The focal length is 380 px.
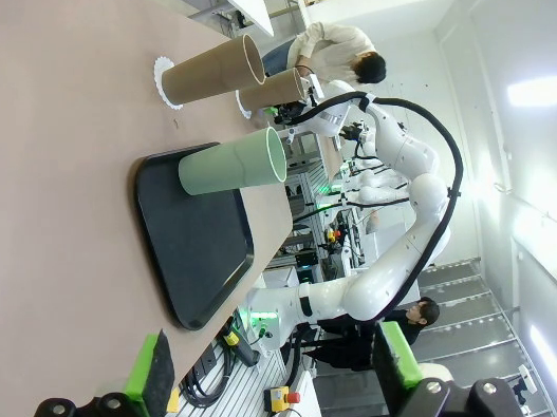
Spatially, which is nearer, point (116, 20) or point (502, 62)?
point (116, 20)

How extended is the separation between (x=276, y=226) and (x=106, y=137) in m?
0.652

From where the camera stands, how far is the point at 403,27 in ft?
14.187

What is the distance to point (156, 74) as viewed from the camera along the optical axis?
1.909 feet

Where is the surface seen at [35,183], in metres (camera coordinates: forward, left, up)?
(0.324, 0.238, 0.023)

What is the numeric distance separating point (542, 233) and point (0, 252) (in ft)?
12.882

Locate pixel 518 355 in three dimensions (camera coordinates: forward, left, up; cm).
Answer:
(336.0, -259.6, -159.0)

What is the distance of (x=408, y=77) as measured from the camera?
16.015ft

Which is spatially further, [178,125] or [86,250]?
[178,125]

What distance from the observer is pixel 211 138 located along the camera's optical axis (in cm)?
74.8

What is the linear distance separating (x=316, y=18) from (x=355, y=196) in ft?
7.025

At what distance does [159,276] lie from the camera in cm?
49.8

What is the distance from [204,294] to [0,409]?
39.4 cm

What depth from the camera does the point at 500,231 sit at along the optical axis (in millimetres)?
4173

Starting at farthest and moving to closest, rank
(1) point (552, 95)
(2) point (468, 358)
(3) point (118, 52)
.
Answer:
(2) point (468, 358)
(1) point (552, 95)
(3) point (118, 52)

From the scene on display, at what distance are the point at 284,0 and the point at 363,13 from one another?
836 millimetres

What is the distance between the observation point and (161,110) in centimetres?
58.1

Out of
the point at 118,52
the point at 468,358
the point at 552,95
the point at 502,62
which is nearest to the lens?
the point at 118,52

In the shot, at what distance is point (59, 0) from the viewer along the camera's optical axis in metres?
0.373

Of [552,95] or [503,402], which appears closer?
[503,402]

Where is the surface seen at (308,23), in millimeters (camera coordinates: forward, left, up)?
(3458, -306, 1804)

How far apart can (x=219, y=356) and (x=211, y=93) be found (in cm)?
62.5

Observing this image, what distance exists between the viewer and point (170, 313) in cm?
50.4
